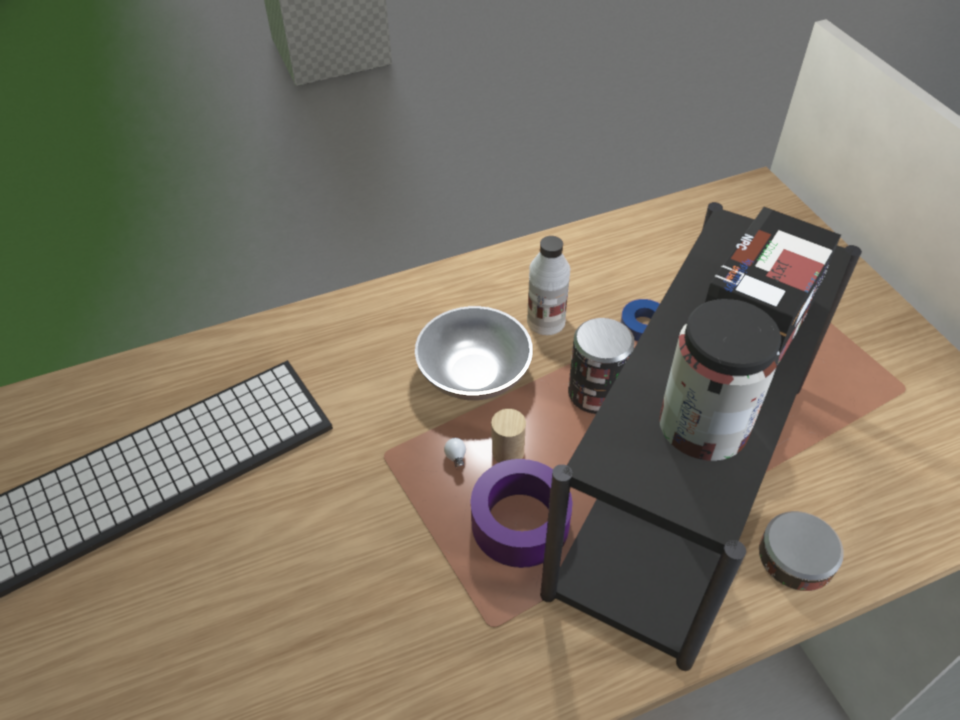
[request] I'd like the distance from the camera to the jar near column 719, row 378. Give it in cm. Leave out the unit.
[reply] 67.6
[request] Planning a pinch grasp on the jar near column 719, row 378: how wide is it, in cm? Leave out the unit.
[reply] 7.7
[request] Determine whether the bottle near column 548, row 288 is narrower than 10cm. Write 1 for yes and 0 for no.
[reply] 1
[request] Between the bottle near column 548, row 288 and the cylinder near column 508, row 435, how far is it, in cm? Leave out the unit.
[reply] 22.5
